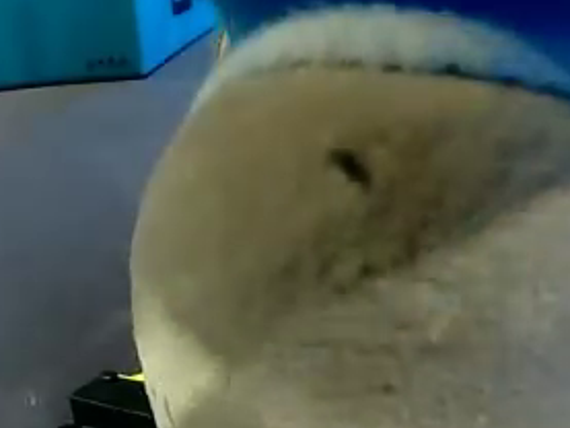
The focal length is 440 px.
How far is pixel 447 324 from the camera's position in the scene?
0.039m

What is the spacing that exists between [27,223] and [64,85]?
26.4cm

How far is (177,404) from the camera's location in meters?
0.053

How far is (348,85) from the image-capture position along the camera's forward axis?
42mm

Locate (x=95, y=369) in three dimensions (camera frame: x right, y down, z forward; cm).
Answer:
(-7.4, 5.7, 14.6)

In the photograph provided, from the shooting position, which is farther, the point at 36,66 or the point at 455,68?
the point at 36,66

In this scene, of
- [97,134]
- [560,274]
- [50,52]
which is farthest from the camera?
[50,52]

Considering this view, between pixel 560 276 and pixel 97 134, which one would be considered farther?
pixel 97 134

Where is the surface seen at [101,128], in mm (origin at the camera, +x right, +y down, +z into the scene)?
(-145, -62, 314)

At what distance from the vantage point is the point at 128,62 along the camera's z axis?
39.4 cm

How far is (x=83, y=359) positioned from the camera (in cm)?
14.9

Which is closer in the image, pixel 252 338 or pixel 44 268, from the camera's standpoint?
pixel 252 338

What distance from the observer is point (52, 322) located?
0.164m

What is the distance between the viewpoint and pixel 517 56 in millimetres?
39

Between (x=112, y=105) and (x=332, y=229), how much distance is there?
0.360 meters

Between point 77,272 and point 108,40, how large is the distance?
0.287 metres

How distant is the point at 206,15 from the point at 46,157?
0.334 meters

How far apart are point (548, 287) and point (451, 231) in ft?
0.039

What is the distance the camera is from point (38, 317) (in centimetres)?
16.6

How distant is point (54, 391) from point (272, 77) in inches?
5.92

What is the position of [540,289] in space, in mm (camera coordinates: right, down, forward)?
(25, 8, 37)

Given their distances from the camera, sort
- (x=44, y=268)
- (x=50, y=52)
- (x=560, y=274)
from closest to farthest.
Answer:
(x=560, y=274) < (x=44, y=268) < (x=50, y=52)

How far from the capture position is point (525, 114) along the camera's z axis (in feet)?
0.125
